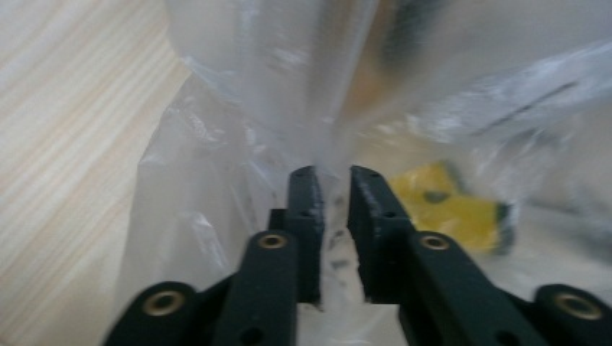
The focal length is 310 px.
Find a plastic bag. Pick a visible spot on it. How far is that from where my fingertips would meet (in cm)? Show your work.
Where the fingertips would meet: pixel (332, 193), depth ~ 11.4 cm
Plastic bag: pixel (390, 85), depth ~ 17.7 cm
Forward = object depth - fingertip depth = 17.7 - 11.4 = 6.3 cm
Right of the fingertips ~ 3.8 cm
Down from the fingertips ~ -5.7 cm
Distance = sqrt(forward**2 + right**2 + down**2) = sqrt(6.3**2 + 3.8**2 + (-5.7)**2) = 9.3 cm
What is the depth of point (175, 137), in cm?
16.4
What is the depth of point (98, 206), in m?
0.15
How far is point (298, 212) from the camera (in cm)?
8.2
